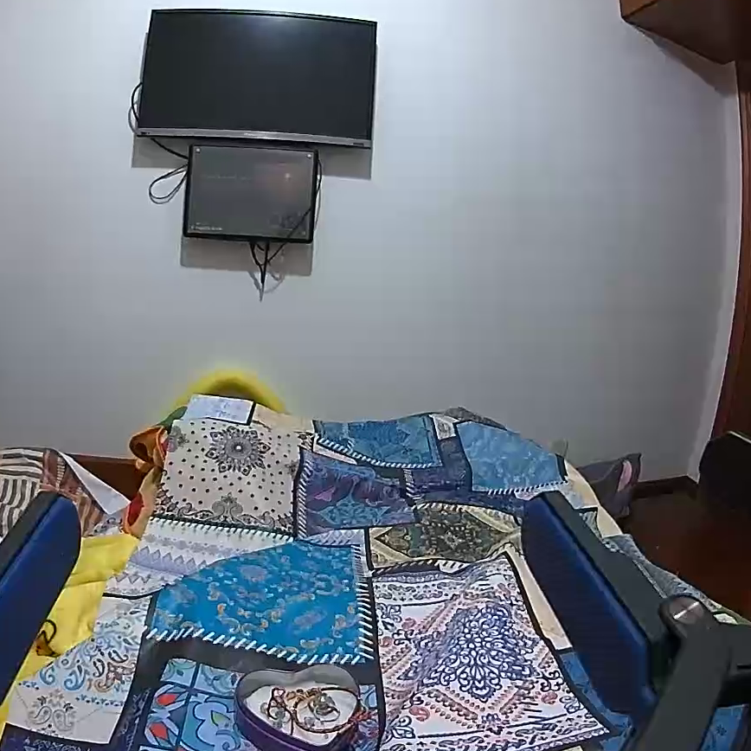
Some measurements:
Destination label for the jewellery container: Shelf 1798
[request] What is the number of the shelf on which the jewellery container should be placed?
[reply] The jewellery container should be placed on shelf 1798.
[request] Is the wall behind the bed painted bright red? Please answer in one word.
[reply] No
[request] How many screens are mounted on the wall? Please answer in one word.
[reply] Two
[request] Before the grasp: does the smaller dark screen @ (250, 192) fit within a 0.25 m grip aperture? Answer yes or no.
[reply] No
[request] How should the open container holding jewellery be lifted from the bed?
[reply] It should be gripped gently by its sides and kept level so that the jewellery does not spill.
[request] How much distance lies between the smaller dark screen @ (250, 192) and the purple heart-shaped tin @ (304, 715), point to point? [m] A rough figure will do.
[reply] 1.4 m
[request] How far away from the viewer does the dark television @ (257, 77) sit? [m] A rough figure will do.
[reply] 1.5 m
